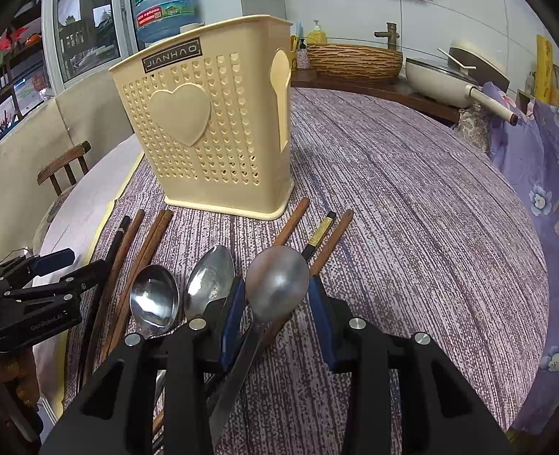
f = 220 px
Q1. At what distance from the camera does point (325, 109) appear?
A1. Approximately 0.383m.

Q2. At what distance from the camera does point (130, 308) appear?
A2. Approximately 0.131m.

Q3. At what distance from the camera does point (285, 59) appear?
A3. Approximately 0.123m.

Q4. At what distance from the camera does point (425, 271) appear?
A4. Approximately 0.139m.

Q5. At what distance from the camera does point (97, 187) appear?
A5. Approximately 0.266m.

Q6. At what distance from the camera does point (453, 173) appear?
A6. Approximately 0.224m.

